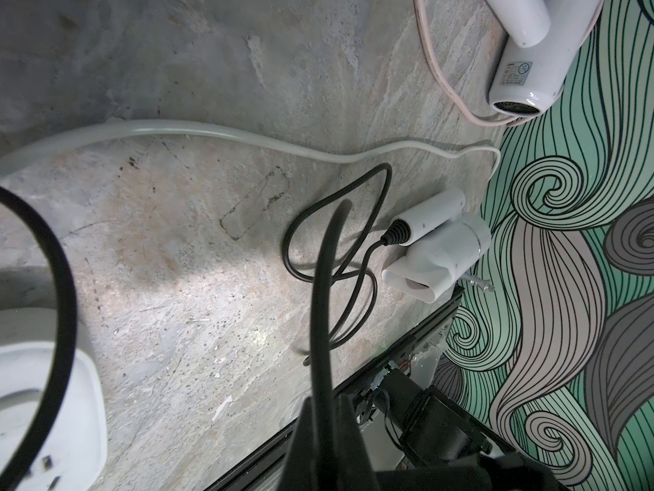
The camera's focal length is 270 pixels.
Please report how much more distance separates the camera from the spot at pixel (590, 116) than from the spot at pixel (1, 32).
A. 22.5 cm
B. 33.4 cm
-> B
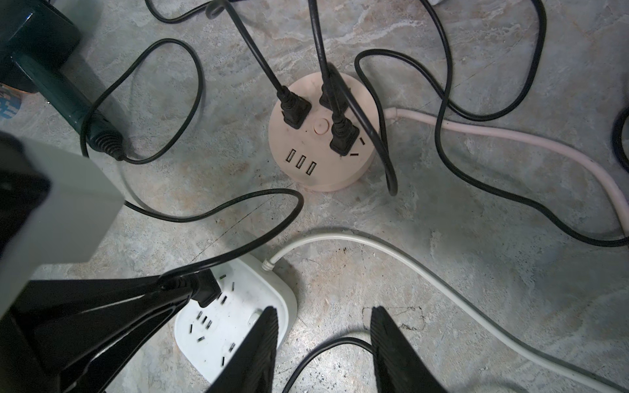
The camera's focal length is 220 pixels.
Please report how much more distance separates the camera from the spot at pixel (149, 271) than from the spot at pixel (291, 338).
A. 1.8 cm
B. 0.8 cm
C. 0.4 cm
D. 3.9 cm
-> D
